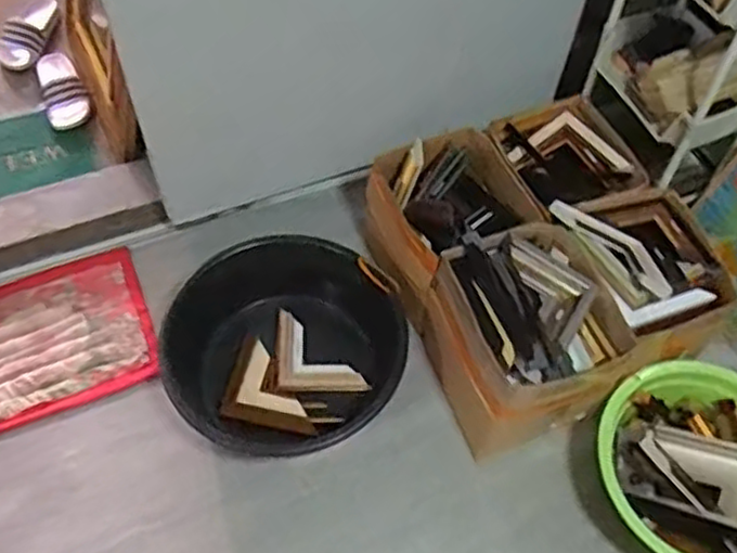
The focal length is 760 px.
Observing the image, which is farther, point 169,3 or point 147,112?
point 147,112

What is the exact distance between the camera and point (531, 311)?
4.401 feet

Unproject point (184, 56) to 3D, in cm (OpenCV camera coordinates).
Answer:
(-34.9, -41.8, 144.4)

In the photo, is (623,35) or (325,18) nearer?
(325,18)

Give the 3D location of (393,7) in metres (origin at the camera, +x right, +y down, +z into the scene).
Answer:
(0.051, -0.541, 1.519)

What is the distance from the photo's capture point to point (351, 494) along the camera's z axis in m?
1.438

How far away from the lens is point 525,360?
1.297 metres

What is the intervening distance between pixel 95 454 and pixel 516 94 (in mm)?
1255

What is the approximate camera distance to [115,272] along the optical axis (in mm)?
1691

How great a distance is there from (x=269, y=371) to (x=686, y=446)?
801mm

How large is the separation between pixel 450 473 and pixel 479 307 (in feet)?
1.068

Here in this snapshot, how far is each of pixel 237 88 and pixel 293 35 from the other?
0.530ft

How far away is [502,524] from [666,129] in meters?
0.850

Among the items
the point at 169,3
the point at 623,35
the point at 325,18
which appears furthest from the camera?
the point at 623,35

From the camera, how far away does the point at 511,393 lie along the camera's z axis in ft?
4.221

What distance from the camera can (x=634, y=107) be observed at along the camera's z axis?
1606 millimetres

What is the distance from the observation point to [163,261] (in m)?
1.701

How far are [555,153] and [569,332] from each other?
0.506 m

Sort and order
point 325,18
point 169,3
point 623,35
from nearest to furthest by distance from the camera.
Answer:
point 169,3 → point 325,18 → point 623,35

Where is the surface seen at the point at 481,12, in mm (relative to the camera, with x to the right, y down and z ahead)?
(243, -565, 1615)

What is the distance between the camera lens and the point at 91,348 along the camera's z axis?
5.213ft

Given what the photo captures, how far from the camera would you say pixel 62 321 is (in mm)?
1619
